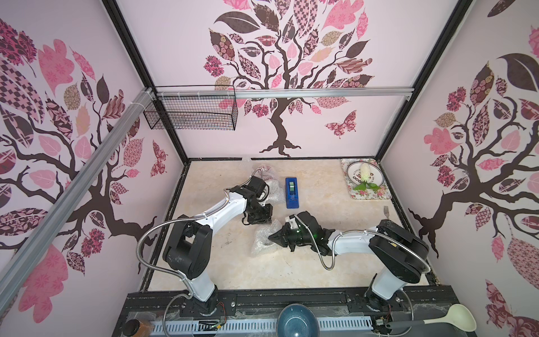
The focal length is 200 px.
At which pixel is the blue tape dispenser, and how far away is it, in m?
(292, 194), 1.001 m
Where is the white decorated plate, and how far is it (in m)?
(376, 176), 1.131 m
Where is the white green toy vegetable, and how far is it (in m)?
(365, 168), 1.126 m
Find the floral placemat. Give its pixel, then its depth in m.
(366, 180), 1.087 m
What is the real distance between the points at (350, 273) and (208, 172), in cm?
87.8
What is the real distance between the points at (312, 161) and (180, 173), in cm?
79.8
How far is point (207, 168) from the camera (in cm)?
120.5
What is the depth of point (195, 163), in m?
1.23
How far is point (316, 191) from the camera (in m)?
1.09
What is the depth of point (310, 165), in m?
1.21
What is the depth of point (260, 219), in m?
0.79
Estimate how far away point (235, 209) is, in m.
0.60
